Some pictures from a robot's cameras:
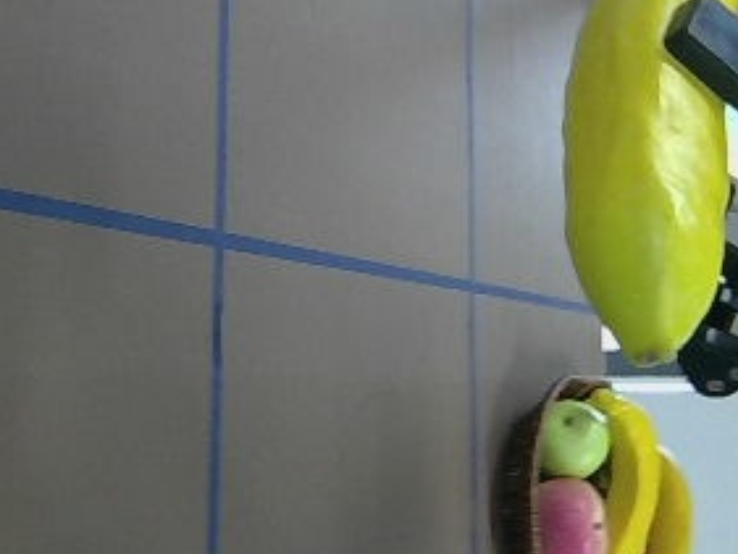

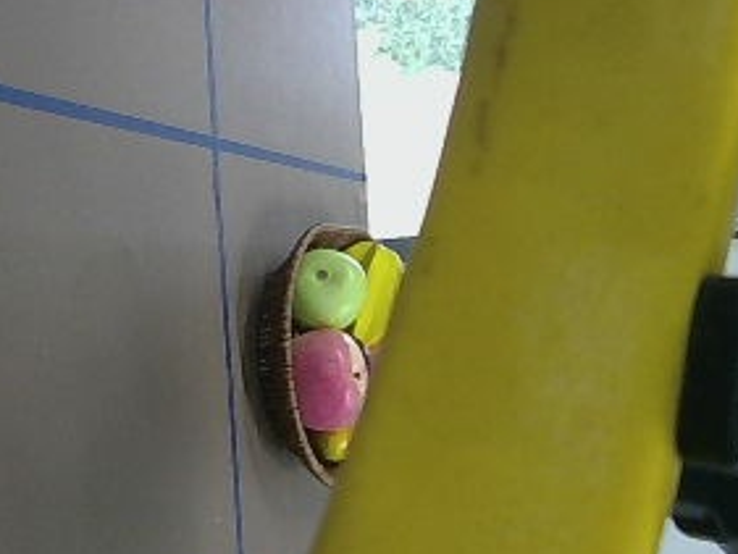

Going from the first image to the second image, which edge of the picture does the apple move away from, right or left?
right
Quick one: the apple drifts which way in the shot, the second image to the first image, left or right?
right
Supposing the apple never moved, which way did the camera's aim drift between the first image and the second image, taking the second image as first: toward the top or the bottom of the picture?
the top
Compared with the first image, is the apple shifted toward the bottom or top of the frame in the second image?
top
